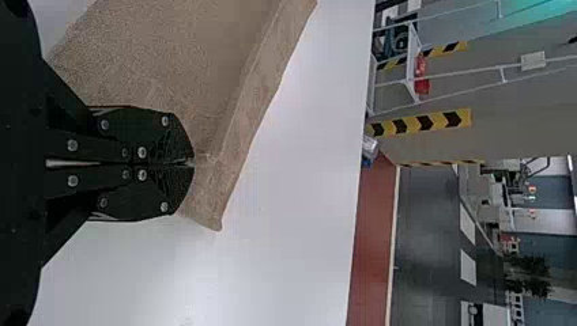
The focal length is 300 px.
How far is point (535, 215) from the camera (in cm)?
1138.3
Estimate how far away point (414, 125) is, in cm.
229.6
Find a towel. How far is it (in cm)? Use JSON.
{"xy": [177, 75], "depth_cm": 28.3}
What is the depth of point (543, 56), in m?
1.900
